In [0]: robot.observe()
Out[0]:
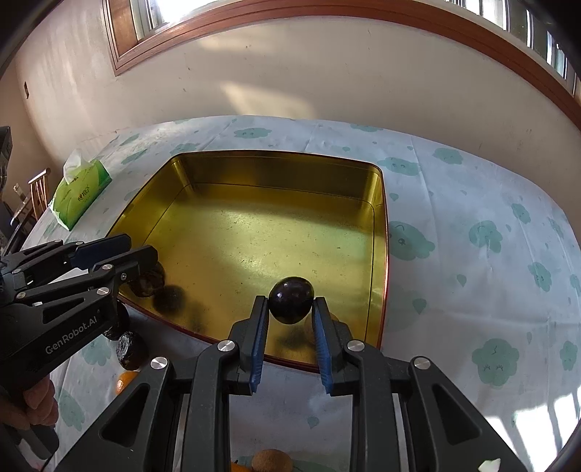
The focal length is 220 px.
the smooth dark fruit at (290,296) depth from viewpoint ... 11.2cm
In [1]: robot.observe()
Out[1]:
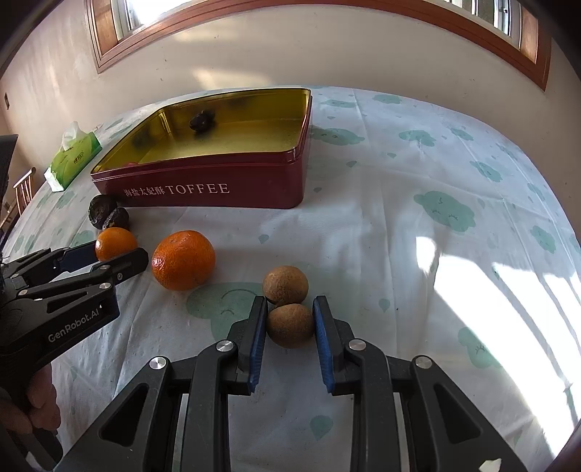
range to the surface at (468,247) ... 14.5cm
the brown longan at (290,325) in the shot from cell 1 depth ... 10.1cm
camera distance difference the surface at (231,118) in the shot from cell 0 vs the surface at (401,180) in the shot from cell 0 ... 14.3cm
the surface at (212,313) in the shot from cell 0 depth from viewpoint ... 16.6cm
